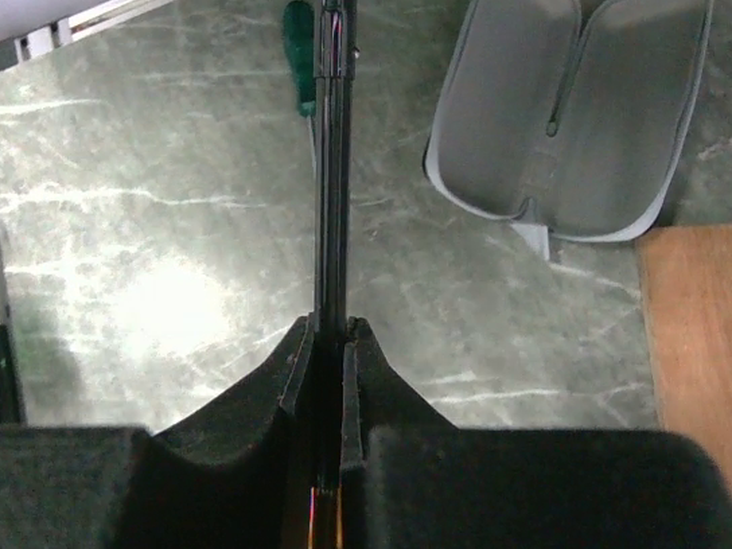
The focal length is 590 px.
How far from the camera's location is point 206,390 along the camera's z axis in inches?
15.10

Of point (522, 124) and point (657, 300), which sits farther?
point (522, 124)

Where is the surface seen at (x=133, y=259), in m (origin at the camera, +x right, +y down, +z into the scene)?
(-0.166, -0.011, 0.413)

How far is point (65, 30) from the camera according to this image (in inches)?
19.38

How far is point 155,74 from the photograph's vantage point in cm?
44.8

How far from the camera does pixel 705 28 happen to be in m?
0.335

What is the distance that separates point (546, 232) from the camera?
34.9 cm

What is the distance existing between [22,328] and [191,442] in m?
0.410

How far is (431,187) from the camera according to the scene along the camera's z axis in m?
0.396

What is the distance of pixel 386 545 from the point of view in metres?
0.030

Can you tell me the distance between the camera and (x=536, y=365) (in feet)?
1.181

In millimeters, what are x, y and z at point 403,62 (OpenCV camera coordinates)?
(27, -155, 421)

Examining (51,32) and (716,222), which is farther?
(51,32)

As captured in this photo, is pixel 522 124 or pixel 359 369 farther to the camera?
pixel 522 124

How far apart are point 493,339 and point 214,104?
26.6 cm

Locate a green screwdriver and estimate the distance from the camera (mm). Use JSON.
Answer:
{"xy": [299, 49], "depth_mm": 410}

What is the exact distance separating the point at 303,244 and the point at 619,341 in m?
0.210

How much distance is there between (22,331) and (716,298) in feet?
1.500

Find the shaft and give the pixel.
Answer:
(334, 139)
